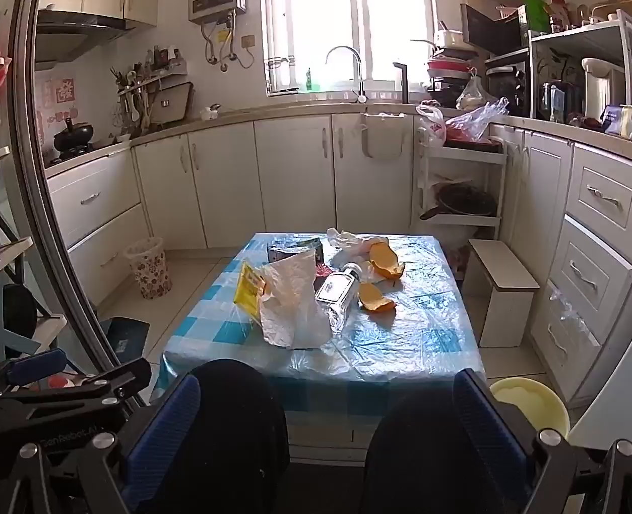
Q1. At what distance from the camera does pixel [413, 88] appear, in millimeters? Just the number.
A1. 1660

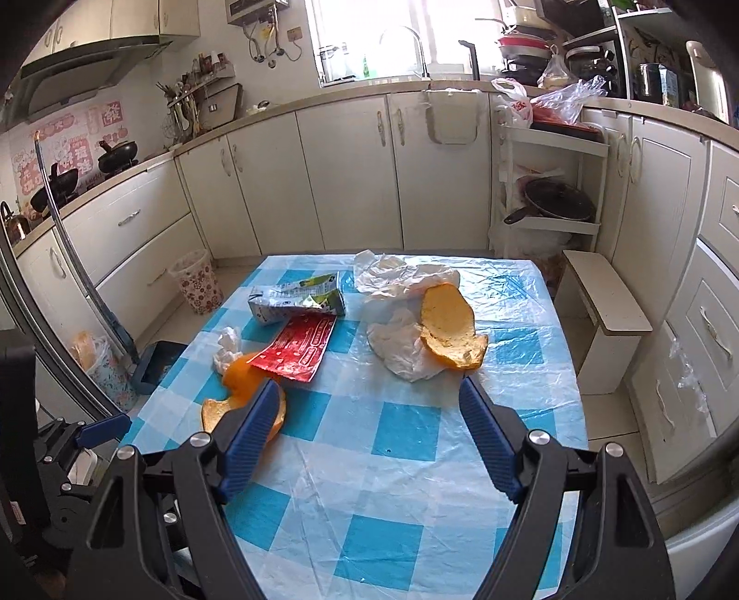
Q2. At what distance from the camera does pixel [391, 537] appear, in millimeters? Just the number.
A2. 160

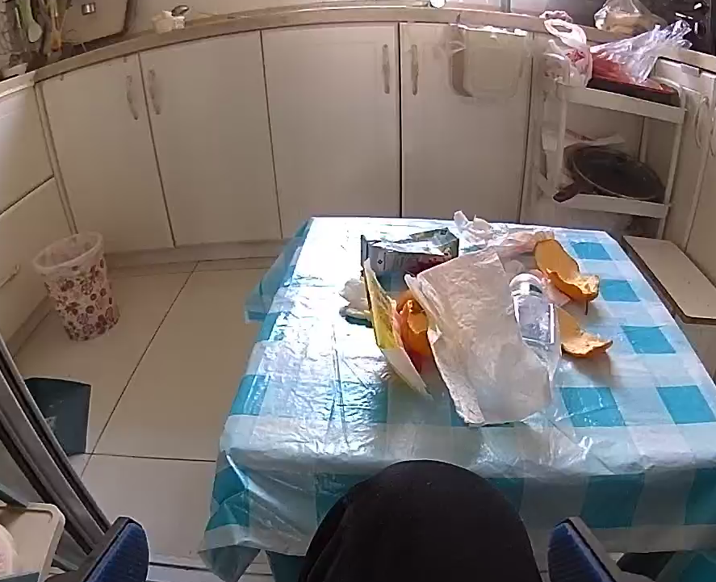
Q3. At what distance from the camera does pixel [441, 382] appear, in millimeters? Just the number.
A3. 459

